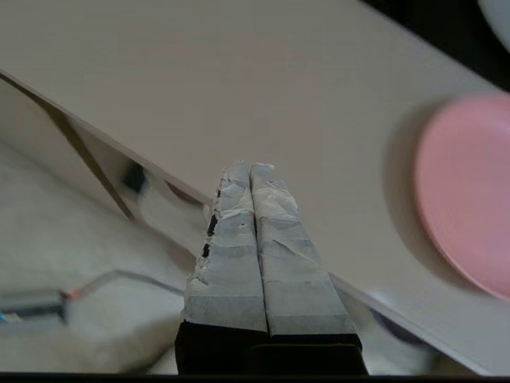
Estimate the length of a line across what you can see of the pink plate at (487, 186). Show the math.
True size ~ 18.9 cm
Edges: (487, 95), (487, 290)
Size in the image = 290 - 95 = 195 px
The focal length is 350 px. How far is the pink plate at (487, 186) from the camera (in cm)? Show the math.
Depth = focal length * true size / size in the image = 350 * 18.9 / 195 = 33.9 cm
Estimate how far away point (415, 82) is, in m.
0.35
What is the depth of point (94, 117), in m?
0.29
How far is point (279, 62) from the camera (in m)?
0.33
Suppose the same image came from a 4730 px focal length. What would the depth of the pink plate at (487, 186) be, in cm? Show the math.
Depth = focal length * true size / size in the image = 4730 * 18.9 / 195 = 458.4 cm
